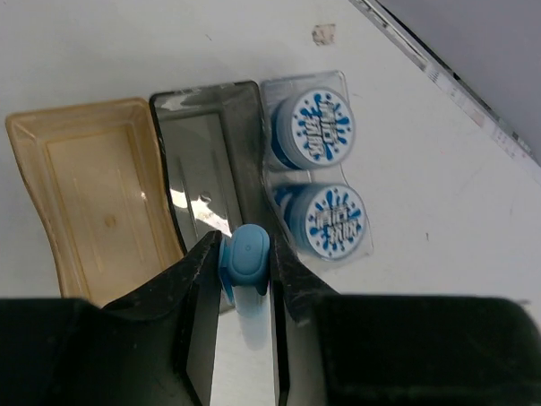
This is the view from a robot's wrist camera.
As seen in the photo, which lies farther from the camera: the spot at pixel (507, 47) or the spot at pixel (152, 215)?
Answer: spot at pixel (507, 47)
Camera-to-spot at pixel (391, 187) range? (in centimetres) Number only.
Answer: 40.7
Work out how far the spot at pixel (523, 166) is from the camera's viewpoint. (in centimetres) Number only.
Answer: 52.9
